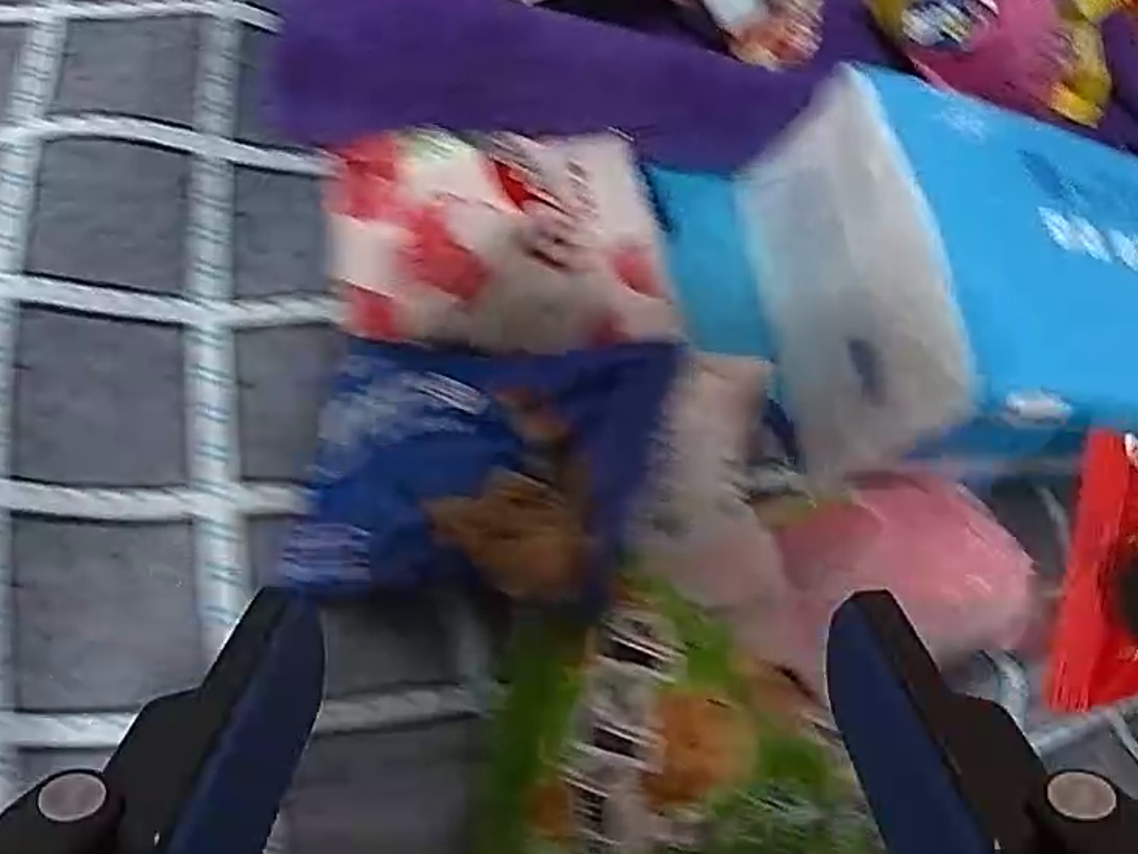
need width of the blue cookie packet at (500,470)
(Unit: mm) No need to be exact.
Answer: Roughly 39 mm.
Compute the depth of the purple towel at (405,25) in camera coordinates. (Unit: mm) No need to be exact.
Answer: Roughly 189 mm.
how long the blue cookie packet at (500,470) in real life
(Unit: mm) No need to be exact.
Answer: Roughly 56 mm.
